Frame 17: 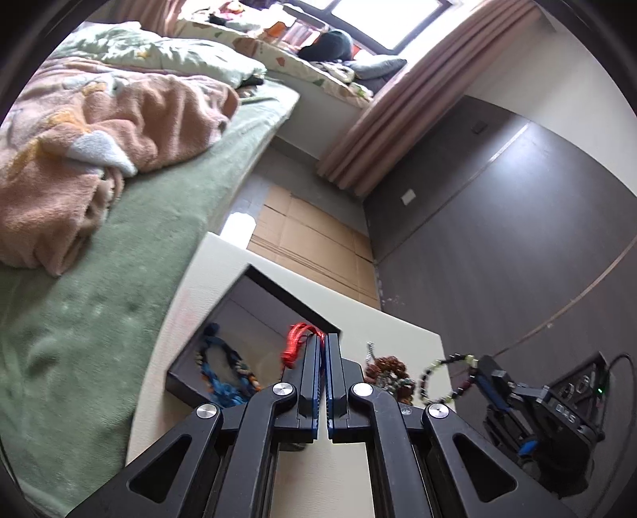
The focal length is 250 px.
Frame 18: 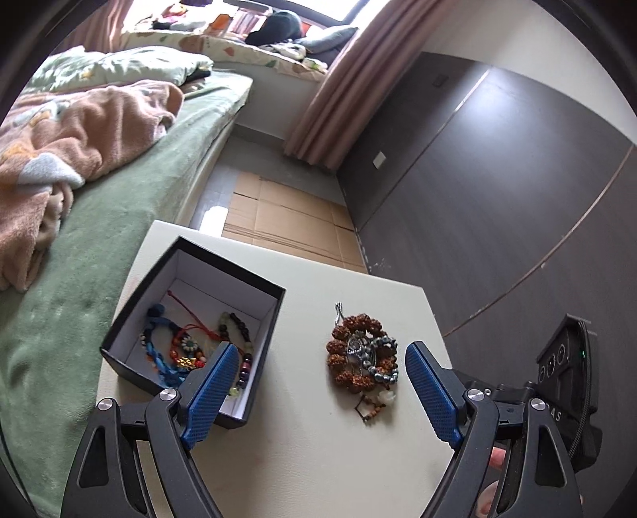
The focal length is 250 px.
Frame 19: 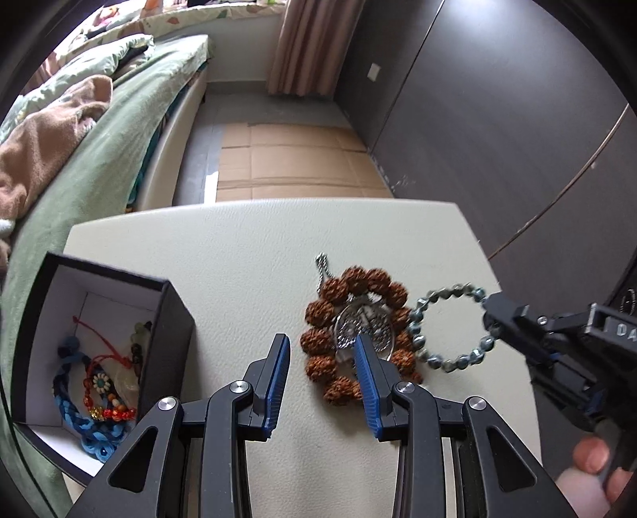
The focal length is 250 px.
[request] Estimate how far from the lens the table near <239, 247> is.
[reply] About 17.8 centimeters.
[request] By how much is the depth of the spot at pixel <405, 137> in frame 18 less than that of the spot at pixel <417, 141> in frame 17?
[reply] 34.7 centimeters.
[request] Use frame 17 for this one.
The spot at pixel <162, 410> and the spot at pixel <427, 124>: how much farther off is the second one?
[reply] About 110.0 centimeters.
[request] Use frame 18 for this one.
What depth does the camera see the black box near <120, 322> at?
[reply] About 11.7 centimeters.
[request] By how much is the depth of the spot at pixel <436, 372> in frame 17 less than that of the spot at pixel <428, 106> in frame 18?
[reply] 57.5 centimeters.
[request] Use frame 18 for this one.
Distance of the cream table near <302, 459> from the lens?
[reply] About 16.9 centimeters.
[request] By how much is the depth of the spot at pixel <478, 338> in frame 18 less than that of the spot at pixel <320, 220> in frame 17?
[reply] 70.6 centimeters.
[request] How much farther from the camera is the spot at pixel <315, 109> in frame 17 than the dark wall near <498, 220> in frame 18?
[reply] 71.4 centimeters.
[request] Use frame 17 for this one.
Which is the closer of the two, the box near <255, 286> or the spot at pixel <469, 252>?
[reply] The box near <255, 286>.
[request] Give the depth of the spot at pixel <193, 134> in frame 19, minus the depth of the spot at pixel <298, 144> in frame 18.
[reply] -51.6 centimeters.
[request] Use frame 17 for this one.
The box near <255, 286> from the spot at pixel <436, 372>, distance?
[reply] About 33.4 centimeters.
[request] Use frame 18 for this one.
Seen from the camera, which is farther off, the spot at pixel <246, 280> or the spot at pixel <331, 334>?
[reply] The spot at pixel <331, 334>.
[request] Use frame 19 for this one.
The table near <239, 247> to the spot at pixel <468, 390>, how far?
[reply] About 21.9 centimeters.
